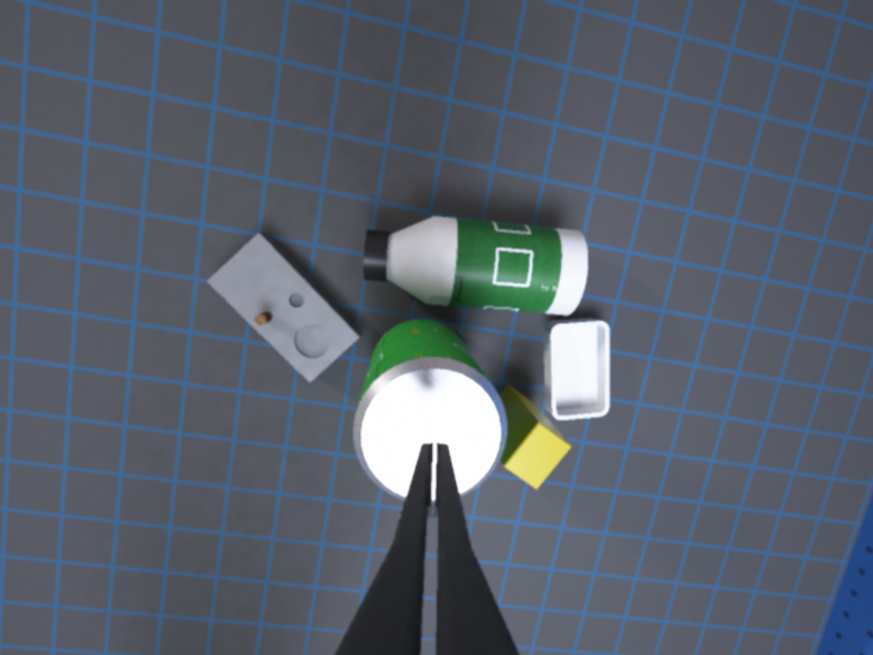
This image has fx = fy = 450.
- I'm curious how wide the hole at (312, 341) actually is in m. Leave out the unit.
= 0.02
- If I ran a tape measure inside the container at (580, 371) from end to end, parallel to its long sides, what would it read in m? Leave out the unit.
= 0.06
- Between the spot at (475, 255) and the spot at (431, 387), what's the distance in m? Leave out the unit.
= 0.09
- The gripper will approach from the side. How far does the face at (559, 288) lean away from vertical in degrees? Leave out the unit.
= 69
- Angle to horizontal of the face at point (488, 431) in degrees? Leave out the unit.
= 0
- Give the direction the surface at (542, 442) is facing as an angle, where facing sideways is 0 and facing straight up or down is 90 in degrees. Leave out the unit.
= 90
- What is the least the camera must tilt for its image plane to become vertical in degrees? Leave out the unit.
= 80
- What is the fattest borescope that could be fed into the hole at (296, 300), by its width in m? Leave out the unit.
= 0.01
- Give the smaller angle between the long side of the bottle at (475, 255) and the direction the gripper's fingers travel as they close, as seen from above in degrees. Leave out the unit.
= 3
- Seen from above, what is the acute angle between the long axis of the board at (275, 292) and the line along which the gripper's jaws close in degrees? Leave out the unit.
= 46
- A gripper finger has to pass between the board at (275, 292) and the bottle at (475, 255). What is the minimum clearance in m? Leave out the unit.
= 0.03
